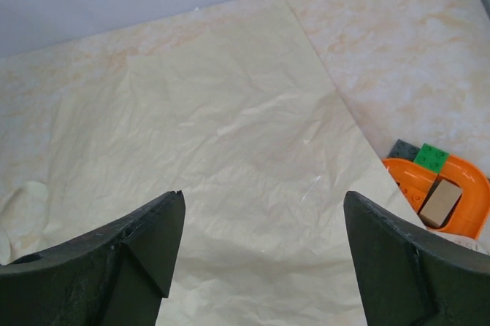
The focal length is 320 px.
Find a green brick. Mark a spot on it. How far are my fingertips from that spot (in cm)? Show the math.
Where the fingertips would meet: pixel (261, 196), depth ≈ 14.9 cm
Green brick: pixel (431, 157), depth ≈ 38.6 cm
Forward = object depth − fingertip depth = 38.6 − 14.9 = 23.7 cm
Right of the fingertips ≈ 20.3 cm
Down from the fingertips ≈ -1.5 cm
Total distance = √(forward² + right² + down²) = √(23.7² + 20.3² + (-1.5)²) = 31.2 cm
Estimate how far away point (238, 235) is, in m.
0.433
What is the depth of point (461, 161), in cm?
37.3
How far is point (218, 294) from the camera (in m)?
0.367
